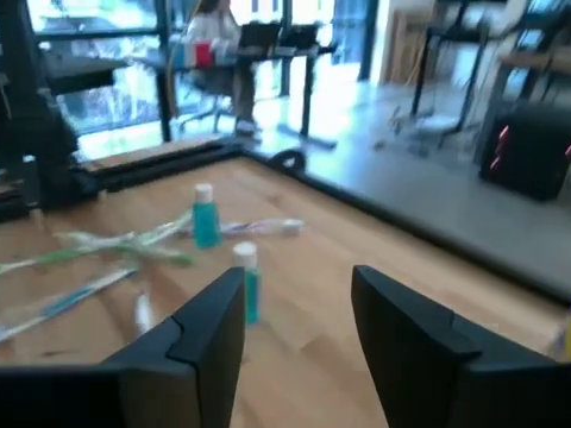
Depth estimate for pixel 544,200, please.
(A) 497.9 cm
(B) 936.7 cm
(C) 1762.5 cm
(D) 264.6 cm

D

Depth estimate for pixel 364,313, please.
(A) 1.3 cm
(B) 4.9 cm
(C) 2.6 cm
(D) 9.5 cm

D

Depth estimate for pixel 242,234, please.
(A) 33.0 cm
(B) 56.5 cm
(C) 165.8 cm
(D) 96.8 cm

B

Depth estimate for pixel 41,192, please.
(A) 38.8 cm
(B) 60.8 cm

B

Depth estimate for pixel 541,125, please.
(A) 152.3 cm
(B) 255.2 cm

B

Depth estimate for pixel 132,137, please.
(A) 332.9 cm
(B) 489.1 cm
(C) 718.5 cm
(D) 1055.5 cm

A

